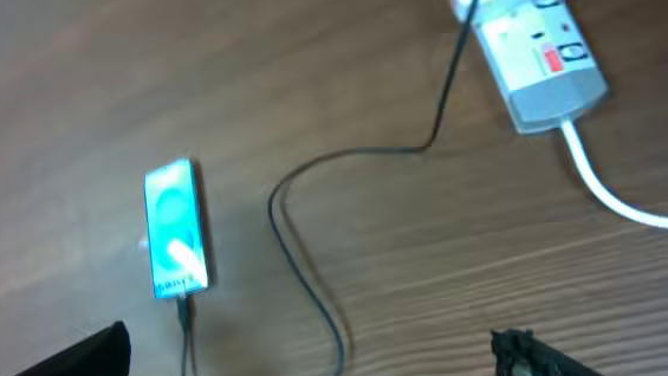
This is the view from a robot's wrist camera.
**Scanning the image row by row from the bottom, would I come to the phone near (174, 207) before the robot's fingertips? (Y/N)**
N

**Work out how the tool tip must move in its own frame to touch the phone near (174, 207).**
left: 15.5 cm, down: 10.3 cm and forward: 30.8 cm

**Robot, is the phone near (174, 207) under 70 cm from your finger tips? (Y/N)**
Y

